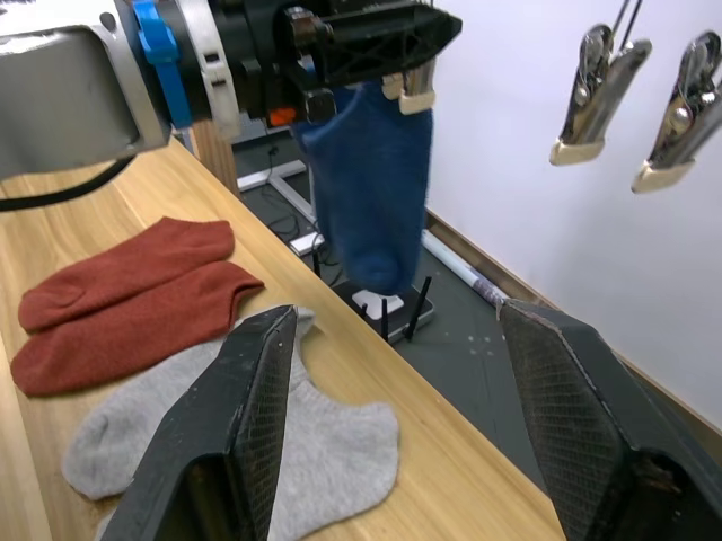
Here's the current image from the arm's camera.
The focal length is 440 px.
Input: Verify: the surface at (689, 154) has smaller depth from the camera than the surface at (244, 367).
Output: Nope
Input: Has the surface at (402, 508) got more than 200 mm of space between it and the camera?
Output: Yep
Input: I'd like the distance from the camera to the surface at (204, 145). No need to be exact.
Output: 575 mm
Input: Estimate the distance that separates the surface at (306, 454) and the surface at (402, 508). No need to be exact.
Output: 67 mm
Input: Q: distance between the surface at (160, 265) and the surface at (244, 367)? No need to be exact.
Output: 378 mm
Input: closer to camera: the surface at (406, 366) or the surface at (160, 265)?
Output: The surface at (406, 366)
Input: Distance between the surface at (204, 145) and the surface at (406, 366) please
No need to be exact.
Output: 410 mm
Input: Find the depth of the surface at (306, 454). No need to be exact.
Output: 281 mm
